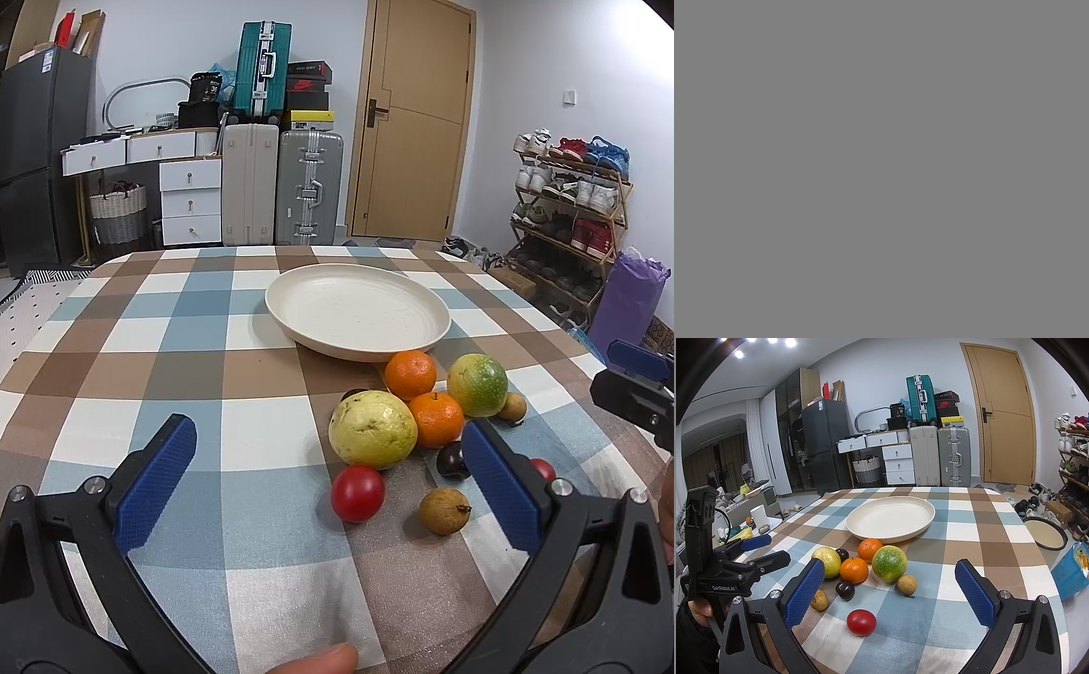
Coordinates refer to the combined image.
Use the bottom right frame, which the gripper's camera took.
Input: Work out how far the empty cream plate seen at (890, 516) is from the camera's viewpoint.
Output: 40.1 cm
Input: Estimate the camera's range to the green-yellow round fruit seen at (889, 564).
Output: 19.8 cm
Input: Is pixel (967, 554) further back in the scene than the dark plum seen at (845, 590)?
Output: yes
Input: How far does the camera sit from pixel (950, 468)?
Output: 165.0 cm
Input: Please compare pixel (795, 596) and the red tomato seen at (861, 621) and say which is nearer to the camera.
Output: pixel (795, 596)
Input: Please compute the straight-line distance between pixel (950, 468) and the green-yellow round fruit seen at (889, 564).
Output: 171.6 cm
